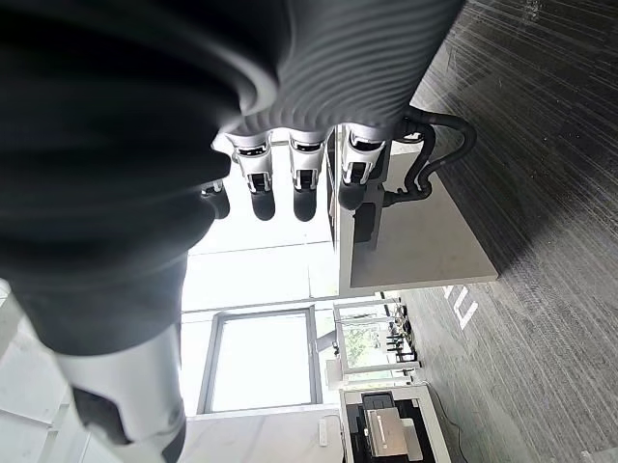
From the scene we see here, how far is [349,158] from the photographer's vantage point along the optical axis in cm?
15.2

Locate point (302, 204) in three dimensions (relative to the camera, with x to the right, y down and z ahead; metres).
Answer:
(0.005, -0.027, 0.184)

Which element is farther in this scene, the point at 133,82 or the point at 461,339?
the point at 461,339

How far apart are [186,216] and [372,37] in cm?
5.3

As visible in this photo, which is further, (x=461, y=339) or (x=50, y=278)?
(x=461, y=339)

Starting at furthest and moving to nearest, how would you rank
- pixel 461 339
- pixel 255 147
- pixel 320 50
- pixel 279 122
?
pixel 461 339 → pixel 255 147 → pixel 279 122 → pixel 320 50

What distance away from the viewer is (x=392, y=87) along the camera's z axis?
0.271 ft

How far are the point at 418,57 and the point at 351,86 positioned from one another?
0.017 metres

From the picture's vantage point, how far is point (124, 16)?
0.128 feet

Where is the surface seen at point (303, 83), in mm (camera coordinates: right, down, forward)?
(2, -38, 70)

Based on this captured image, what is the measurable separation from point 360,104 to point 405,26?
1.15 inches

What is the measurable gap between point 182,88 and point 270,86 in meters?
0.020

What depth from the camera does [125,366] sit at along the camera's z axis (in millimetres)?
54

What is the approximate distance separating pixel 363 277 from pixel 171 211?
1.219 meters

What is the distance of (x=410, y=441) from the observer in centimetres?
192.8

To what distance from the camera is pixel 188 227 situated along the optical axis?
6.6 centimetres

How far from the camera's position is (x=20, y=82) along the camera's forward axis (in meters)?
0.036

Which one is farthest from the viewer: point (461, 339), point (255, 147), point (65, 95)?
point (461, 339)

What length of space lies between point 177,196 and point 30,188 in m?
0.025

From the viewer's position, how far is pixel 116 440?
0.201 feet

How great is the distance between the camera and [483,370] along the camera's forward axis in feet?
4.838

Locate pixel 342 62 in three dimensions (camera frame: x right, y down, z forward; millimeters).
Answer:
(11, -41, 66)

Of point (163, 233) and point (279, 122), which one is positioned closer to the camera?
point (163, 233)
